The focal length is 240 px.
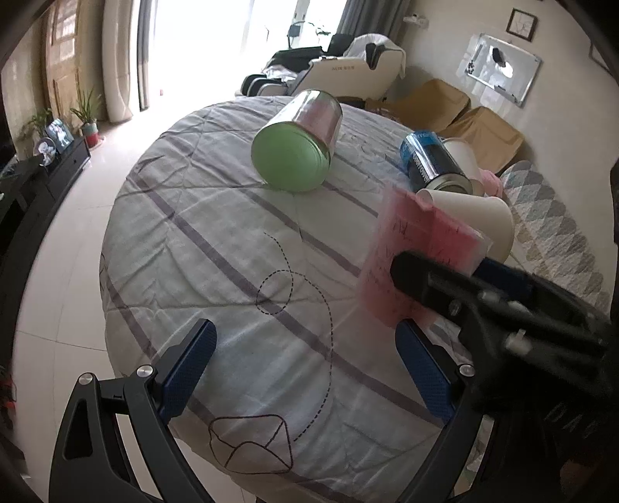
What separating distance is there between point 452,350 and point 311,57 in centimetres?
223.5

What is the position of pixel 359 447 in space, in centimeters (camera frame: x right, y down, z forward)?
(2.9, 10.1, 9.2)

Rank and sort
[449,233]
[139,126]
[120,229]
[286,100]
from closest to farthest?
[449,233] < [120,229] < [286,100] < [139,126]

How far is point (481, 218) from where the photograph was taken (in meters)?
0.153

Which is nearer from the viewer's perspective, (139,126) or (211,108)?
(211,108)

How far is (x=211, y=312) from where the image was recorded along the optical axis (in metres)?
0.124

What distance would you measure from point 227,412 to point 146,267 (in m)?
0.100

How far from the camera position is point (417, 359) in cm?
8.4

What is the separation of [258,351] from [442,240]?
0.105m

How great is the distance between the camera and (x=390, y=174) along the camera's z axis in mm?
268

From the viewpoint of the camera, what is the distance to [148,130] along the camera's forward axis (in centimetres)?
149.5

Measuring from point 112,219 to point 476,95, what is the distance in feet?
6.682

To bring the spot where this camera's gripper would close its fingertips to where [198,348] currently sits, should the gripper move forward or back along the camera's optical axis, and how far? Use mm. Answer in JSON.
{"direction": "back", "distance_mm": 39}

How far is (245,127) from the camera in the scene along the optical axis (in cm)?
25.8

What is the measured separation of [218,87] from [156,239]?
304.1cm

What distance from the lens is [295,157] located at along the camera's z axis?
0.177 meters

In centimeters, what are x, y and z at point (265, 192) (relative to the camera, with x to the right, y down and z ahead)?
(-3.3, -5.3, 19.5)

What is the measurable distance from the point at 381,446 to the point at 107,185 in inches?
66.42

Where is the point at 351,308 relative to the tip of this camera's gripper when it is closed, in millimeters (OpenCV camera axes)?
(30, 0, 16)

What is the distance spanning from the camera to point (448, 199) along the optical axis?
16.2cm

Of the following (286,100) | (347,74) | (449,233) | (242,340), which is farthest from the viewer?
(347,74)

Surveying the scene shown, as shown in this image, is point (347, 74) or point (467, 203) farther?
point (347, 74)

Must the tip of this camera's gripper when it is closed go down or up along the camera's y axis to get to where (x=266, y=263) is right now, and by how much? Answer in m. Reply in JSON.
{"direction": "up", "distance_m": 0.029}

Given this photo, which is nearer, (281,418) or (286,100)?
(281,418)

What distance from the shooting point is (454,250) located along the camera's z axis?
8.9cm

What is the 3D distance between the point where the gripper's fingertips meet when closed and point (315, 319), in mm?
10

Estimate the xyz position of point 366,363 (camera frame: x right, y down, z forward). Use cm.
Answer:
(3.6, 6.3, 12.5)
